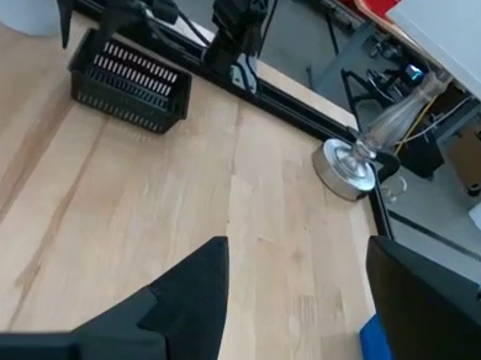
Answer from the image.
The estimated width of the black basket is 15.5 cm.
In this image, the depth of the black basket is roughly 58.1 cm.
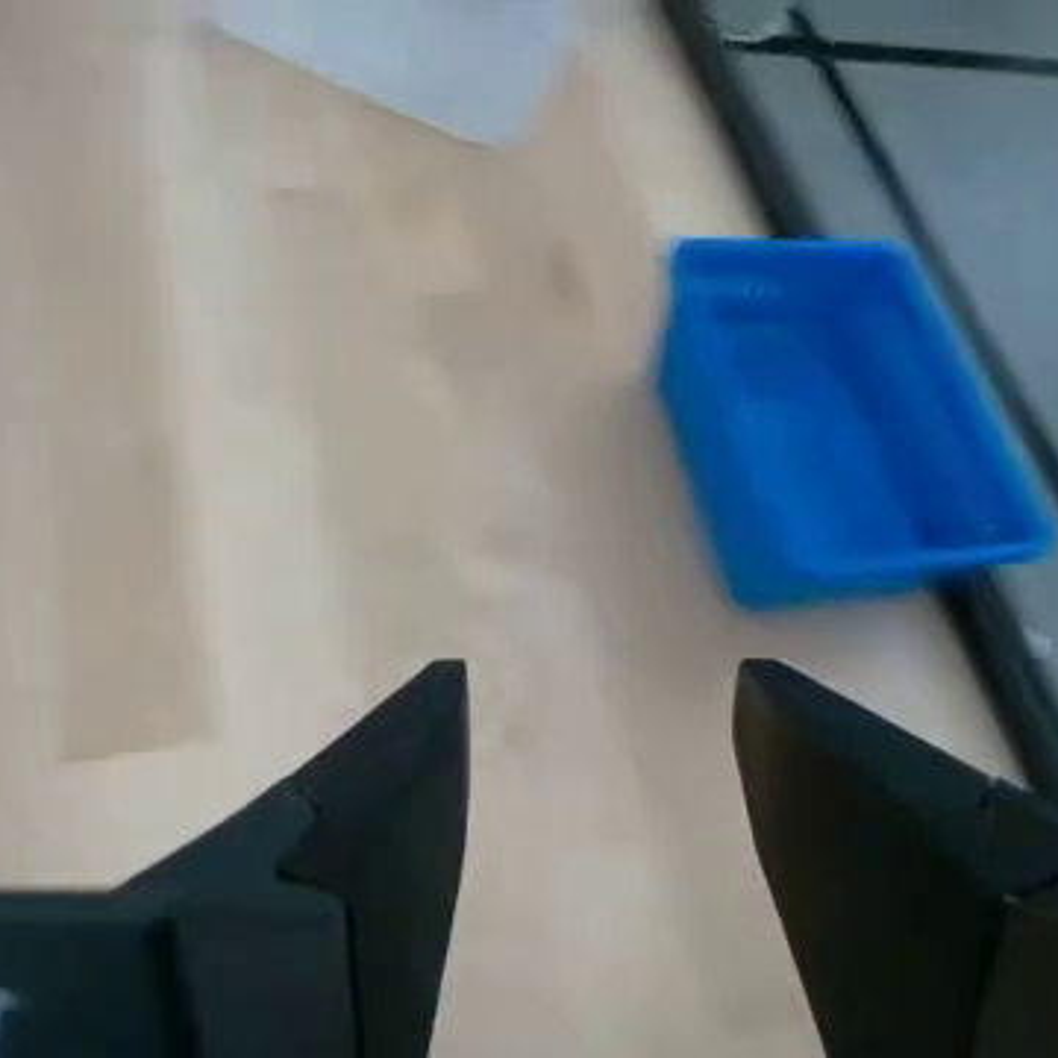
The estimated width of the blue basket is 12.0 cm.
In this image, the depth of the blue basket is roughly 40.9 cm.
